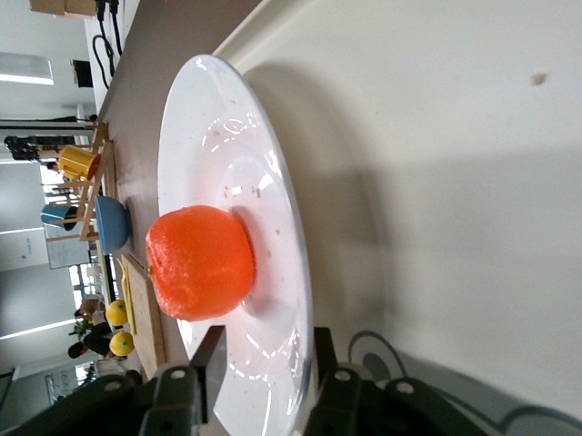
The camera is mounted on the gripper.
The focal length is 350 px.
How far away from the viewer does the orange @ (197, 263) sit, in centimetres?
19.2
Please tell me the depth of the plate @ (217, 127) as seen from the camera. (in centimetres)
20.9
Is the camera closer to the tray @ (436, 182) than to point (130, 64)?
yes
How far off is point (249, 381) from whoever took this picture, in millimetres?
214
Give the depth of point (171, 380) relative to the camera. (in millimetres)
113
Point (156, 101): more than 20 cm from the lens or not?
yes
